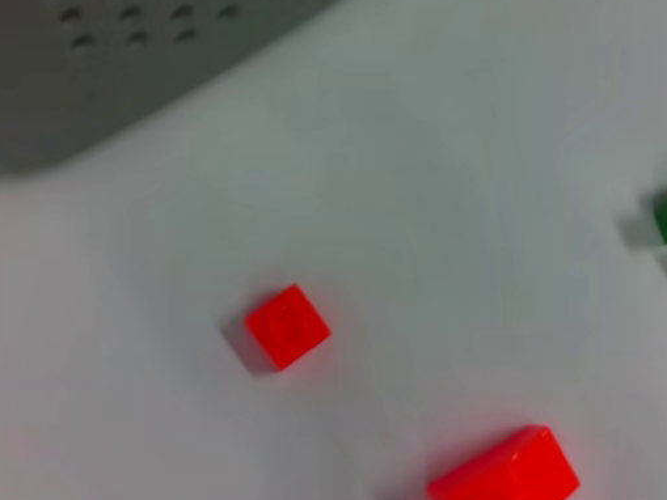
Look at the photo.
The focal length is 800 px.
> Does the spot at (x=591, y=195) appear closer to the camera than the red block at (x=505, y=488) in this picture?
no
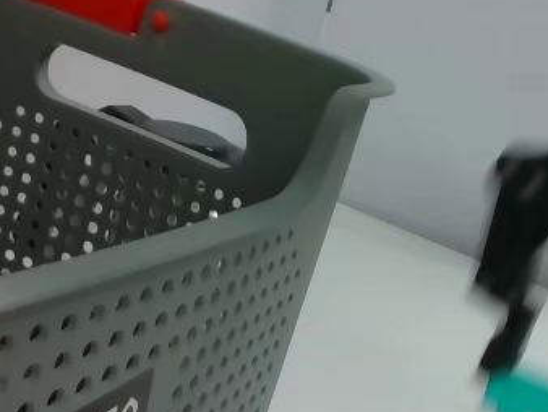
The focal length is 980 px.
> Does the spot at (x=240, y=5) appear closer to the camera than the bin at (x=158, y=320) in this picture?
no
